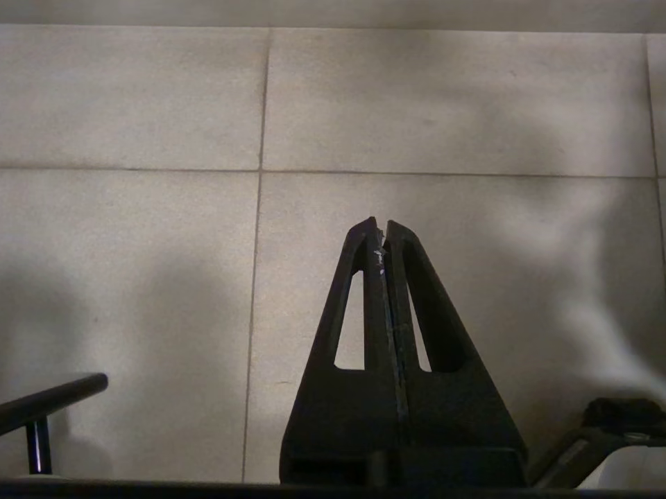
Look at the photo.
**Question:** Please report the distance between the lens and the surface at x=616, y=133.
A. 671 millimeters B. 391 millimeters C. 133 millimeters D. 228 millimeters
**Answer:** A

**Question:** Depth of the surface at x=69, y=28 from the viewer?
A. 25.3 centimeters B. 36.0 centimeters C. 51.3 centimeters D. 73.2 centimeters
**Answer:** D

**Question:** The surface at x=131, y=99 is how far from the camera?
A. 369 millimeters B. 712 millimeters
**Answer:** B

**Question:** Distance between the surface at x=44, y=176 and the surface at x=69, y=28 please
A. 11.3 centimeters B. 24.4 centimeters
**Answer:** B

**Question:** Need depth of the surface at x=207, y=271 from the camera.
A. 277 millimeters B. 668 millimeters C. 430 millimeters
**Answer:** B

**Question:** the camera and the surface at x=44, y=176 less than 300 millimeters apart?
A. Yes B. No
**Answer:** B

